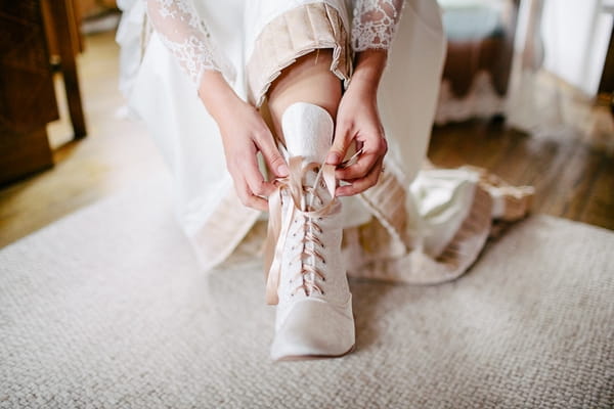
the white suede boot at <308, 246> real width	7.6 centimetres.
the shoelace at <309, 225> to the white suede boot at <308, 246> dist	2.3 centimetres.
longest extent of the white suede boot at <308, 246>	27.5 centimetres.
